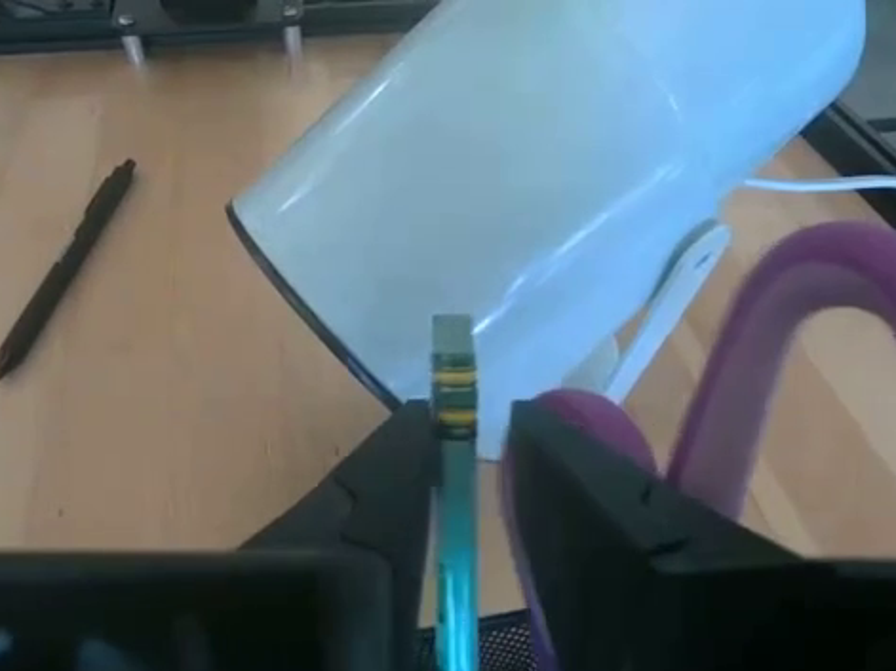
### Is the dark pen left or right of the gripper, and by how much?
176 millimeters left

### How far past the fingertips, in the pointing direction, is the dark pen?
roughly 170 millimeters

